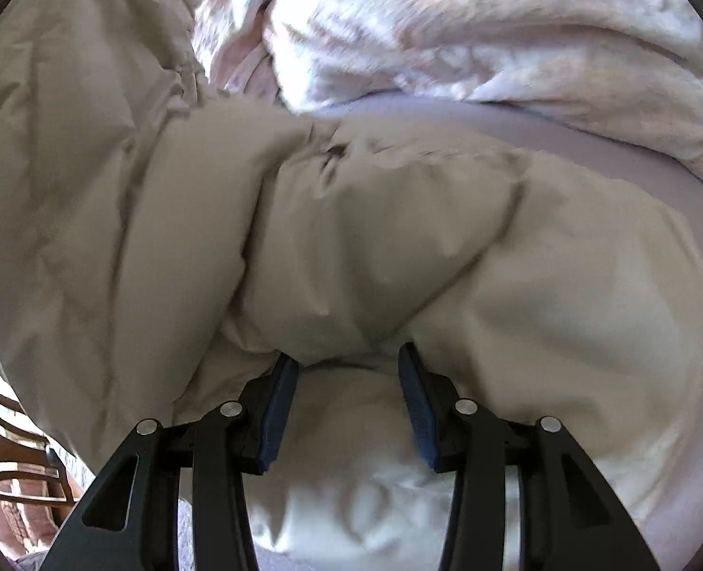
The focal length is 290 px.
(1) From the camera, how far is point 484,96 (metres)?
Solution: 0.203 metres
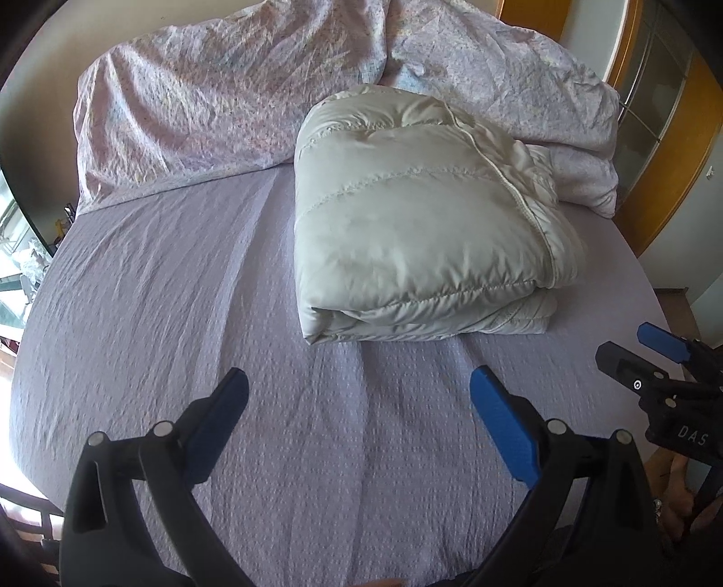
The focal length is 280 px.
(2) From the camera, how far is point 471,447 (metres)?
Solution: 0.187 metres
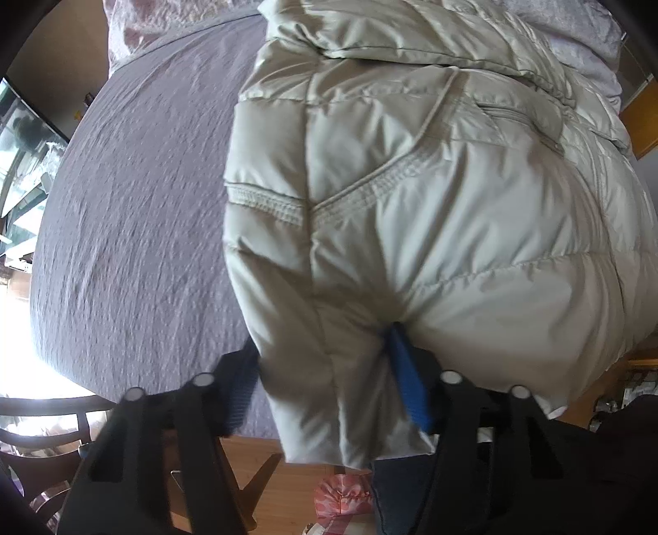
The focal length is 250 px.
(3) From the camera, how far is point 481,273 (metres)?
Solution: 0.097 metres
